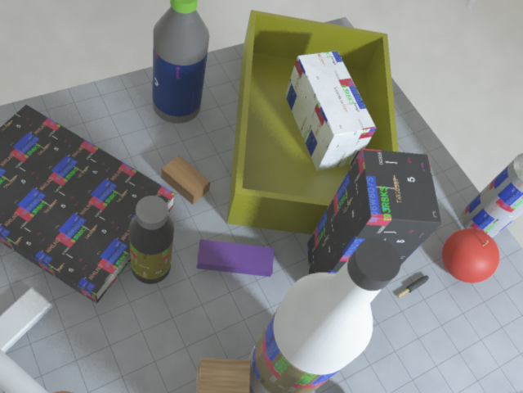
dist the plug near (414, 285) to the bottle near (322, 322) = 30.6 cm.
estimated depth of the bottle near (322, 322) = 40.9 cm.
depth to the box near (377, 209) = 48.4 cm.
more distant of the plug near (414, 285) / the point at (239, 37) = The point at (239, 37).
